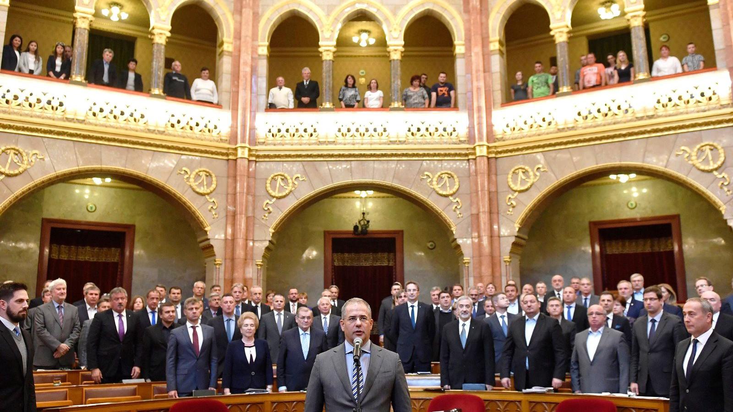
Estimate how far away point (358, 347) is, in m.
3.10
